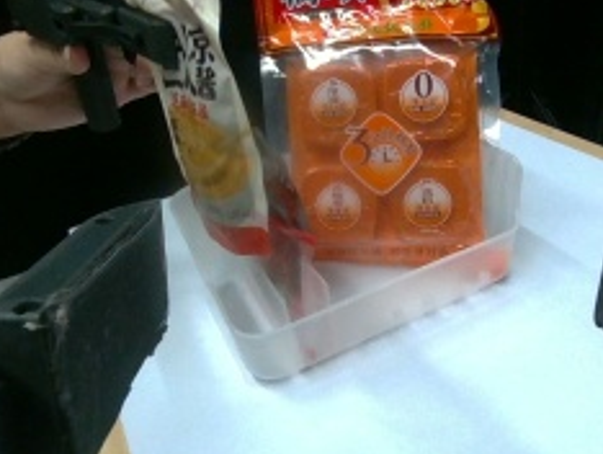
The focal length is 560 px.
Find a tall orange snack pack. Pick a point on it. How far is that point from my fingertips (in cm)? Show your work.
Where the fingertips would meet: at (370, 240), depth ~ 11.2 cm
Tall orange snack pack: at (377, 27), depth ~ 42.5 cm
Ahead = object depth - fingertip depth = 42.5 - 11.2 = 31.3 cm
Right of the fingertips ~ 3.0 cm
Down from the fingertips ~ -14.4 cm
Straight-line distance = sqrt(ahead**2 + right**2 + down**2) = sqrt(31.3**2 + 3.0**2 + (-14.4)**2) = 34.6 cm
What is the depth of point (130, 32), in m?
0.301
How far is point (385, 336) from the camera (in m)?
0.395
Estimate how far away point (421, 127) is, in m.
0.420
